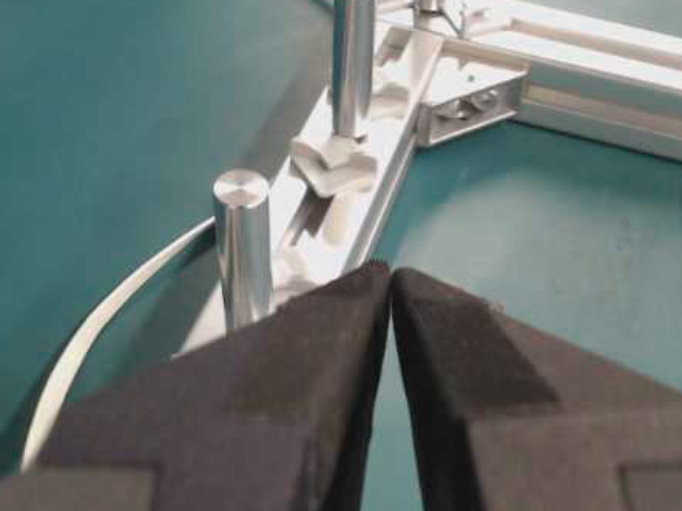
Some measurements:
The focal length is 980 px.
> What is the distance between the camera and the point at (218, 371) (centimeters)? Just the number.
10.5
> How far from the camera would you say the point at (175, 385) is (centimeters)? Just the number.
10.0
> Estimate the distance that separates the point at (394, 209) and the point at (335, 292). (Unit: centimeters) Just the number.
18.2
> How far from the point at (218, 371) is the point at (347, 182) (centimeters)? Just the number.
18.6
> How long would a straight line from the point at (175, 385) to the point at (506, 47) be (centimeters)? Just the number.
25.9
